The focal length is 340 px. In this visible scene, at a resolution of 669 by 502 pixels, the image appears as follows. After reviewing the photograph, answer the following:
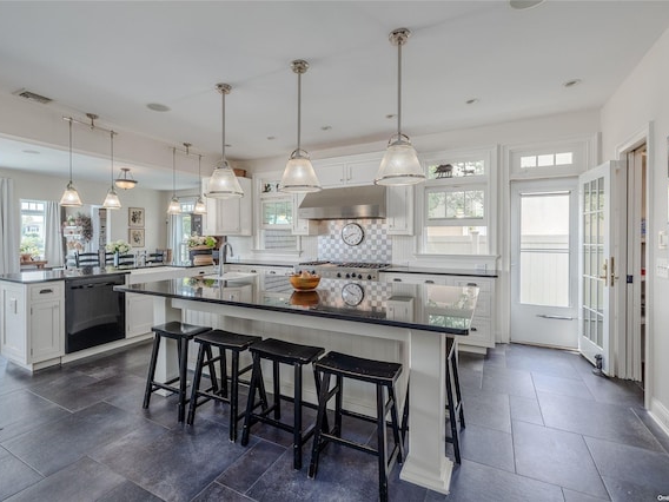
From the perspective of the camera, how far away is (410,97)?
3.44 metres

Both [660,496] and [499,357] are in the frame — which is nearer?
[660,496]

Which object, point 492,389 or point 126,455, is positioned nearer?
point 126,455

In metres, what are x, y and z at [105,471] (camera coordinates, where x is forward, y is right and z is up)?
(1.86, -1.28, -1.23)

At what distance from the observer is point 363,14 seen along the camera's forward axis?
2171 mm

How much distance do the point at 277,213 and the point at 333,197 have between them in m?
1.46

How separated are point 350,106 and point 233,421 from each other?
10.4 ft

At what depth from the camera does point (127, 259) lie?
4894mm

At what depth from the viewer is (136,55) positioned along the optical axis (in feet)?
8.46

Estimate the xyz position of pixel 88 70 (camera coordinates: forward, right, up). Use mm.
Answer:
(2769, -2047, 1503)

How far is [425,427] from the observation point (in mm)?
1814

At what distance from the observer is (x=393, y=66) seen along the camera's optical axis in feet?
9.31

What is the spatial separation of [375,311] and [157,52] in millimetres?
2506

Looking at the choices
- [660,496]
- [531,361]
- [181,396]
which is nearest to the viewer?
[660,496]

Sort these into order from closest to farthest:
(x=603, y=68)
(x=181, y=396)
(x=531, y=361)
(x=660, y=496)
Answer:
(x=660, y=496) → (x=181, y=396) → (x=603, y=68) → (x=531, y=361)

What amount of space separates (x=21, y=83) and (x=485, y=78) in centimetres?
415

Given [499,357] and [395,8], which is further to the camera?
[499,357]

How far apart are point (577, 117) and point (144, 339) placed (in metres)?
5.74

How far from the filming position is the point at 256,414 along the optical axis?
7.55ft

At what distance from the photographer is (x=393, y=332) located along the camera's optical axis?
184cm

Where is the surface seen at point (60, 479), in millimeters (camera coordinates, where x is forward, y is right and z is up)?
(1803, -1492, -1241)

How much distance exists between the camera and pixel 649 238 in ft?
8.52

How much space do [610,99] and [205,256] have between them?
5.21 metres
